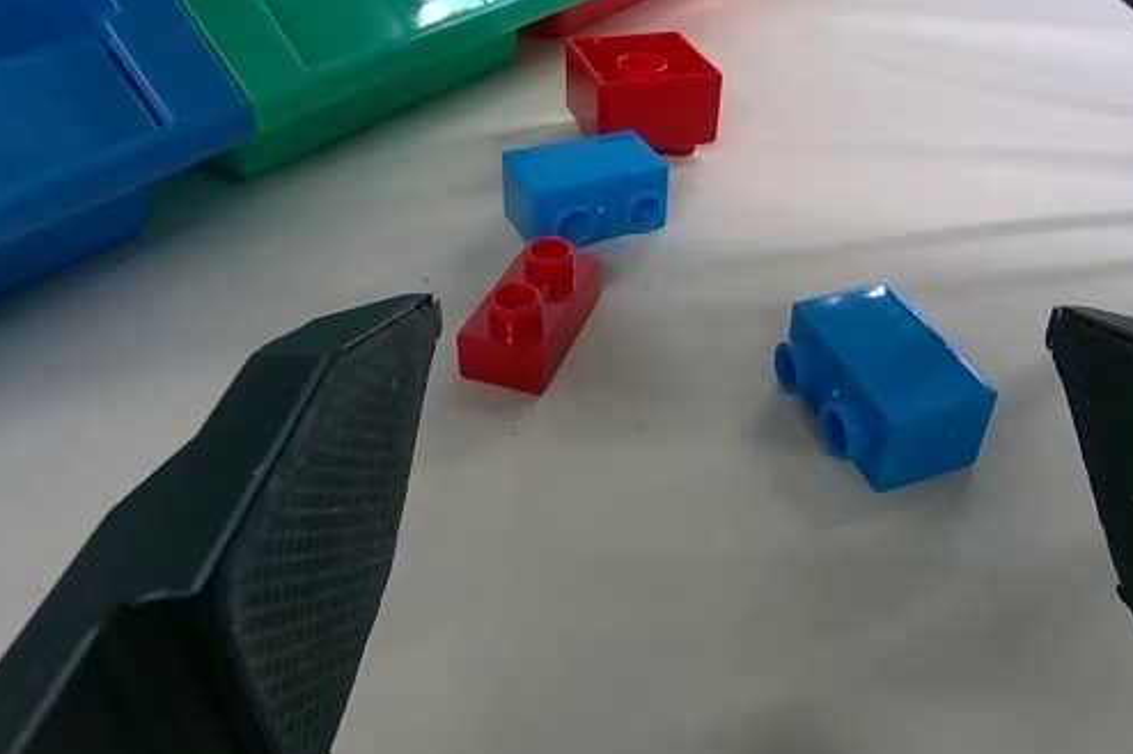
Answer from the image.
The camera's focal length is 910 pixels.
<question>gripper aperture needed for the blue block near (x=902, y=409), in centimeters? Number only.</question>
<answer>2.7</answer>
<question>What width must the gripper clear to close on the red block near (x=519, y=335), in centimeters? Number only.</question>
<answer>1.8</answer>
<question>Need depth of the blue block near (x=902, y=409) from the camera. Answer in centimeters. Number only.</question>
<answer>13.9</answer>
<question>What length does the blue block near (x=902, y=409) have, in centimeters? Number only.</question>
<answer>3.8</answer>
